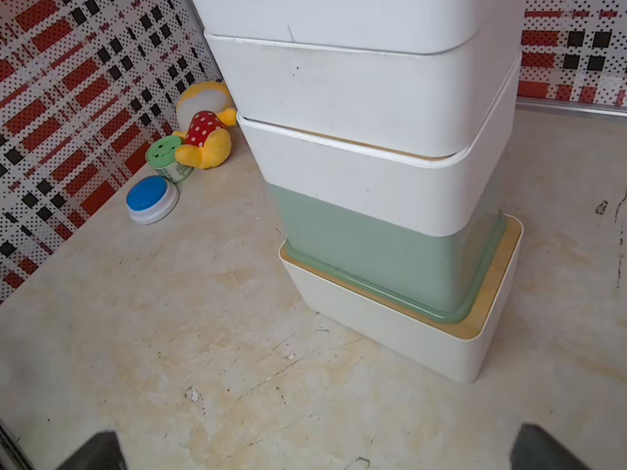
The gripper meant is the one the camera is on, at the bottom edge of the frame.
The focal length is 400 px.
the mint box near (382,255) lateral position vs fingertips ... 57 millimeters to the right.
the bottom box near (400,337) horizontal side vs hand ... Right.
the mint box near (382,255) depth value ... 320 millimeters.
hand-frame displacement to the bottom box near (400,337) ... 86 millimeters to the right; 169 millimeters down; 240 millimeters forward.
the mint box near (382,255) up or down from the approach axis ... Down.
